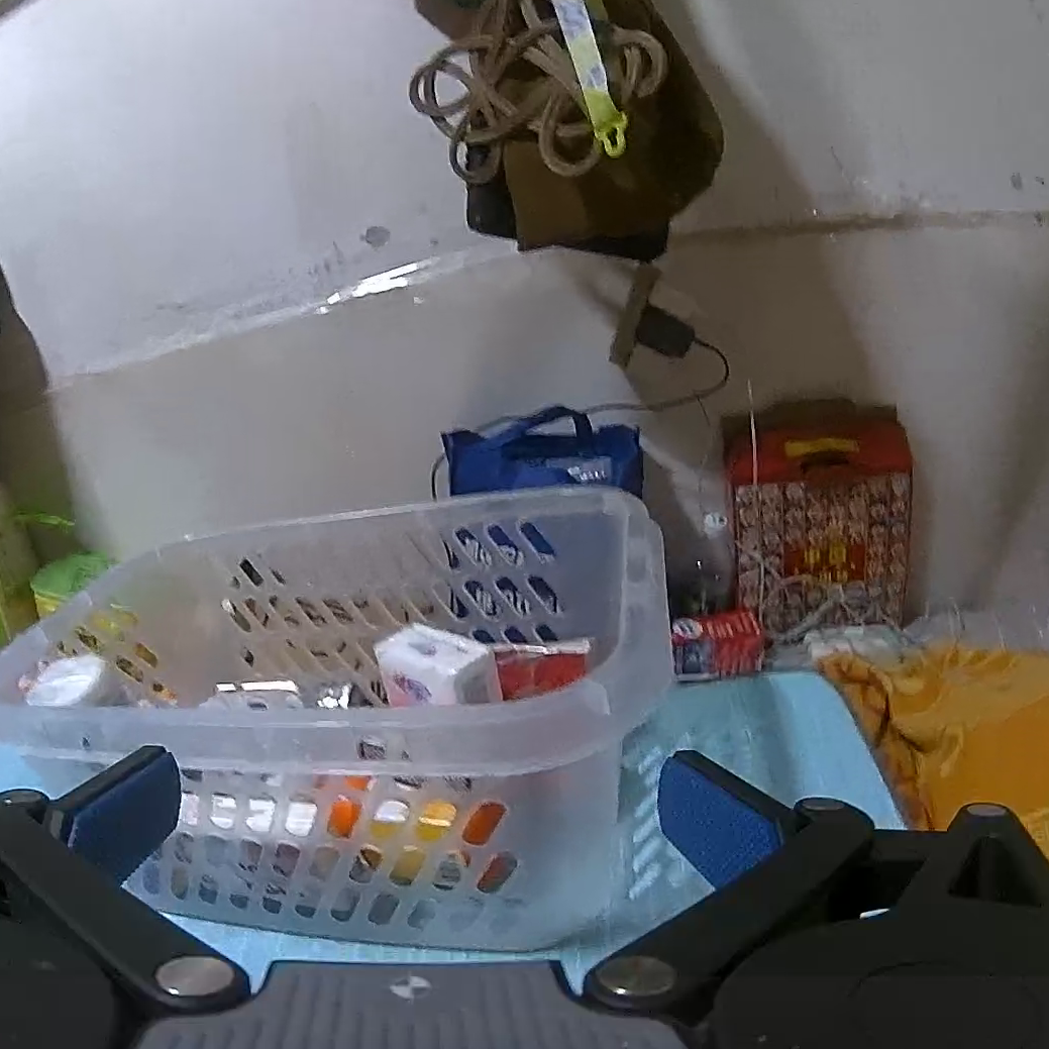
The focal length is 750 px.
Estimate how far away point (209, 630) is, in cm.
43.0
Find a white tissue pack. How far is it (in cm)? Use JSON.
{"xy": [436, 665], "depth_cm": 31.7}
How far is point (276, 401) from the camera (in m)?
1.060
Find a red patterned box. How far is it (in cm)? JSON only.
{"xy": [820, 509], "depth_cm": 89.5}
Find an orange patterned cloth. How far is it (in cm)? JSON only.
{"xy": [1037, 761], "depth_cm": 48.6}
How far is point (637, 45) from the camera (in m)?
0.523
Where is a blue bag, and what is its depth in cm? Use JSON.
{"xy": [547, 458], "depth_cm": 91.9}
